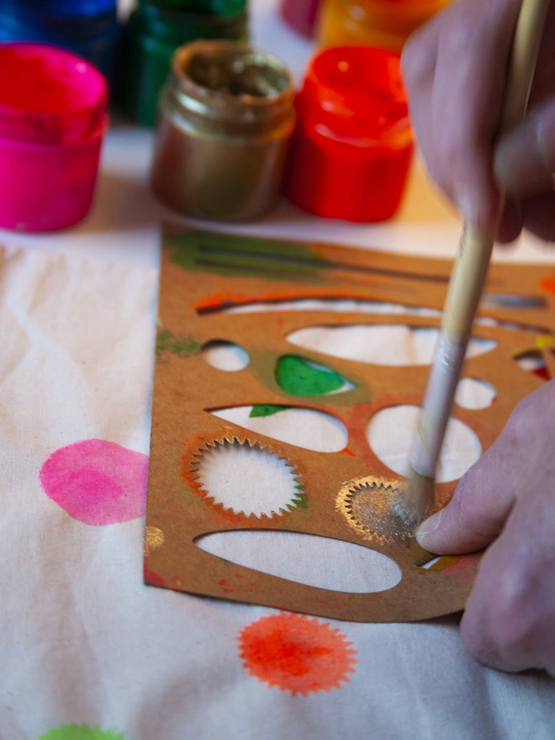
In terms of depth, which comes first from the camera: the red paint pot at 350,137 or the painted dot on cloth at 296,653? painted dot on cloth
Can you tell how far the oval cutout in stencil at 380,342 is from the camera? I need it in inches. 14.5
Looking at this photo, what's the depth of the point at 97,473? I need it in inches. 12.4
